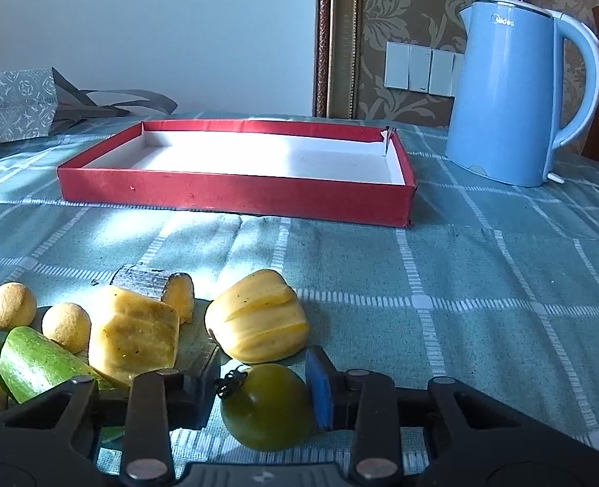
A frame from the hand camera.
shallower of the point at x=225, y=273 and the point at x=452, y=78: The point at x=225, y=273.
the point at x=135, y=317 z-depth: 15.1 centimetres.
the point at x=285, y=84/the point at x=189, y=144 closer to camera: The point at x=189, y=144.
lens-to-point at x=237, y=99 distance: 75.2 centimetres.
